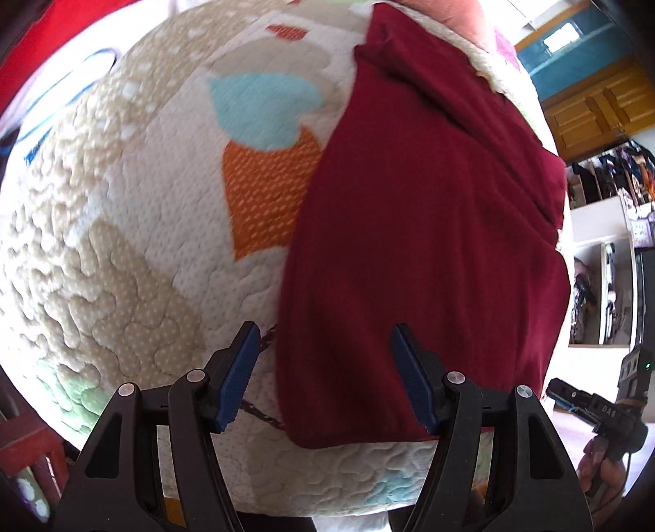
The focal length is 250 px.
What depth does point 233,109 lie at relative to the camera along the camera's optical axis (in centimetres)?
14.2

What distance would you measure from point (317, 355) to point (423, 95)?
0.26 m

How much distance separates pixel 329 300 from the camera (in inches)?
5.59

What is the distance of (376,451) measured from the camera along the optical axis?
0.14 meters

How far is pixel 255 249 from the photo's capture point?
0.451 ft

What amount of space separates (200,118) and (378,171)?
0.13m

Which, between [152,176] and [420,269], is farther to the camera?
[420,269]

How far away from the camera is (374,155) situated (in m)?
0.17

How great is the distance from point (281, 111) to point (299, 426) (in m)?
0.21

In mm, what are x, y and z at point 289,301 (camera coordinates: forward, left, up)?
(140, 20, -19)

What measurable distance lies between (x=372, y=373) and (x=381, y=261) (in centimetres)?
6.8

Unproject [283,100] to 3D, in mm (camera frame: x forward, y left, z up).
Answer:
(154, 30, 123)

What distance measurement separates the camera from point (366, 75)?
18.0 cm

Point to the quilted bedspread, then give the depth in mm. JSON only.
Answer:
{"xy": [134, 229], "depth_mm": 113}

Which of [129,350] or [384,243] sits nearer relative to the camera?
[129,350]

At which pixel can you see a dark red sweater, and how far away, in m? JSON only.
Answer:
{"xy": [425, 229], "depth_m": 0.167}

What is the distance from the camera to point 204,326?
0.12 metres

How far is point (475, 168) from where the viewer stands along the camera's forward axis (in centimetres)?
19.6

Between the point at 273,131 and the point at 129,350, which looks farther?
the point at 273,131
